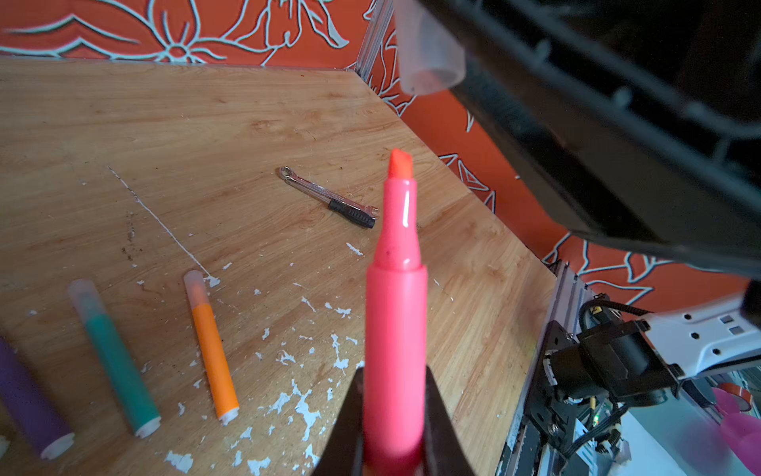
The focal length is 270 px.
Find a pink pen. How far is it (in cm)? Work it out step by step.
Location: (387, 460)
Endpoints: (366, 312), (426, 313)
Apparent span = sqrt((426 - 366)^2 + (313 - 312)^2) = 60 px
True span: about 1.4 cm
Distance = focal length * true span / apparent span = 270 * 1.4 / 60 = 6.3 cm
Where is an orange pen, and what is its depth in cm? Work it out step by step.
Location: (215, 361)
Endpoints: (192, 270), (230, 420)
Apparent span = sqrt((230 - 192)^2 + (420 - 270)^2) = 155 px
True span: about 13.4 cm
Distance = focal length * true span / apparent span = 270 * 13.4 / 155 = 23.3 cm
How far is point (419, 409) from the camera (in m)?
0.063
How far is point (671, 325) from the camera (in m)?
0.296
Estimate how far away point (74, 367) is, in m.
0.204
